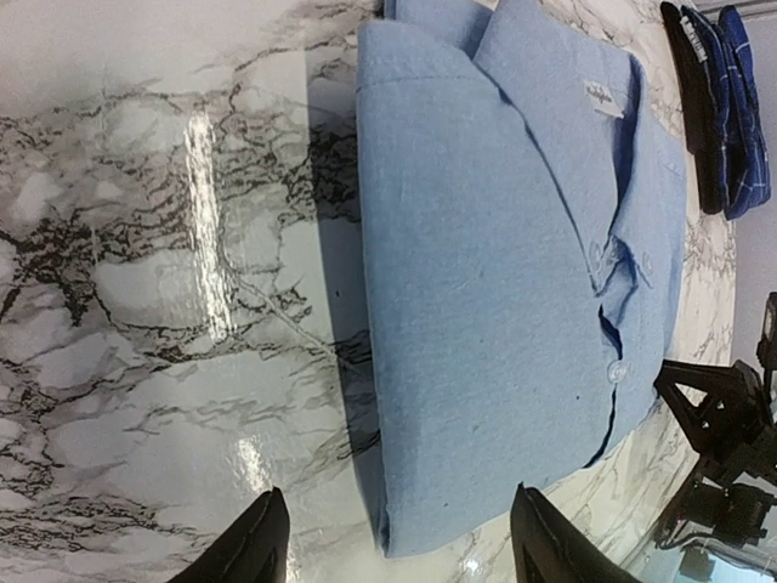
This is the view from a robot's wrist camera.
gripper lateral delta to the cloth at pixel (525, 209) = 4.5 centimeters to the right
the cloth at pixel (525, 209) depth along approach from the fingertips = 7.7 centimeters
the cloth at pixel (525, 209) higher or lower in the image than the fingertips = higher
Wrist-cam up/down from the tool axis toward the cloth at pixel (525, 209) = up
